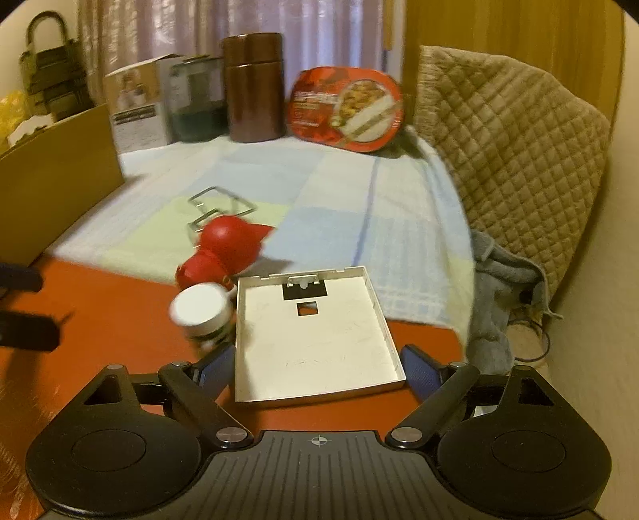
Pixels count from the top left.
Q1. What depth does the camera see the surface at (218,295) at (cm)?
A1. 15.7 cm.

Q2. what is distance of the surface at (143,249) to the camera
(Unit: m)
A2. 0.243 m.

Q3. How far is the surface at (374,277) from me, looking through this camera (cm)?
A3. 21.5 cm.

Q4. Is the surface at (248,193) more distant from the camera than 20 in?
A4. No.

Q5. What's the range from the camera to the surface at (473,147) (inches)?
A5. 16.7 in.

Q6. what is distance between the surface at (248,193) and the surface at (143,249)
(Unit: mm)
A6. 130 mm.

